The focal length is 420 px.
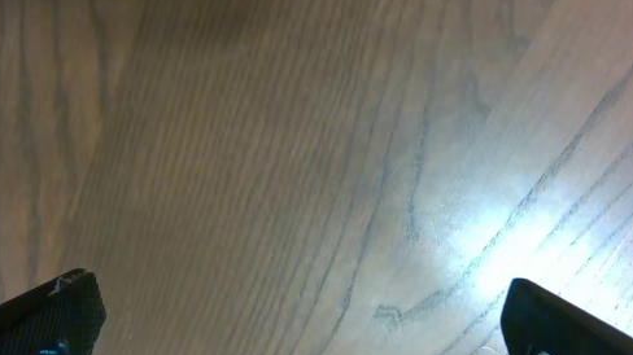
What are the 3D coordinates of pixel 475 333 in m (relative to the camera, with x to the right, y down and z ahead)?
(0.092, 0.091, 0.253)

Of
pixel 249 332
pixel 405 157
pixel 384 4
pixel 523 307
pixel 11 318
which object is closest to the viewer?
pixel 11 318

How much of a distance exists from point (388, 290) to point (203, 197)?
0.12m

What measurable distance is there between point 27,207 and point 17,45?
0.09 meters

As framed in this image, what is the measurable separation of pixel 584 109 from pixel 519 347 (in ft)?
0.55

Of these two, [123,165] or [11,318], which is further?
[123,165]

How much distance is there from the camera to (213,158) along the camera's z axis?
0.22 meters

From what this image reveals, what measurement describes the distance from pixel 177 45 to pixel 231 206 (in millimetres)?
89

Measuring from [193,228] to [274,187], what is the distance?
0.05 m

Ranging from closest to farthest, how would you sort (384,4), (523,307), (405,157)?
(523,307), (384,4), (405,157)

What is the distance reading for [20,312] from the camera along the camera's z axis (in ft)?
0.23

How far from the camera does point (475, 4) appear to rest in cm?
19.9

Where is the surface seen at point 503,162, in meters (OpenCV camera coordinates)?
(0.097, -0.008, 0.222)

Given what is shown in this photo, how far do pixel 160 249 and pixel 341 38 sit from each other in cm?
15.4

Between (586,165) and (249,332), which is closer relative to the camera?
(586,165)

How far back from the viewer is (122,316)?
0.25 metres

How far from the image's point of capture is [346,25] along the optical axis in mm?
202

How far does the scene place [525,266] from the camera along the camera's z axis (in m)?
0.24

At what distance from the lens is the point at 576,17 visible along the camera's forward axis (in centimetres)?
20.0

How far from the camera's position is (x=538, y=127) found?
0.710 feet

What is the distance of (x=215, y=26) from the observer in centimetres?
20.2

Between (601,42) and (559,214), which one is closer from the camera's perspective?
(601,42)

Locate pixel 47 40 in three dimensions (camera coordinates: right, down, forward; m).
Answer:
(-0.138, -0.070, 0.205)
